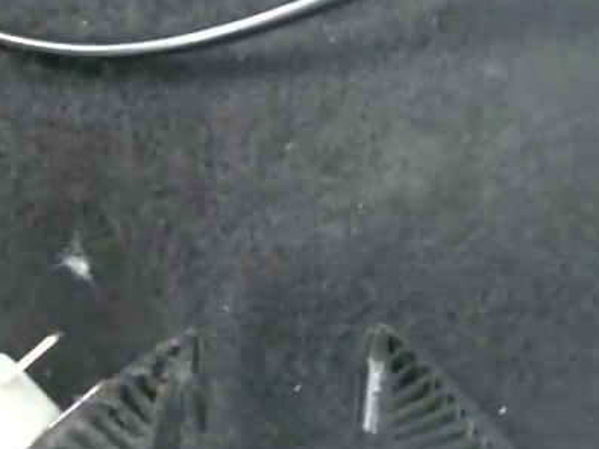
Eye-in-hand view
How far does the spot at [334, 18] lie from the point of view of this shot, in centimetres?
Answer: 12.8 cm or so.
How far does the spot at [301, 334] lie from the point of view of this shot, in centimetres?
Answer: 13.0 cm or so.
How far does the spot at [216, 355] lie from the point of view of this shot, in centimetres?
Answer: 13.0 cm or so.
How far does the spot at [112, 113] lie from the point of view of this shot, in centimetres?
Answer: 13.0 cm or so.
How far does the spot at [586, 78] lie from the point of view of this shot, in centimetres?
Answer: 12.6 cm or so.
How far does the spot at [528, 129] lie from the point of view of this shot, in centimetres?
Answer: 12.7 cm or so.
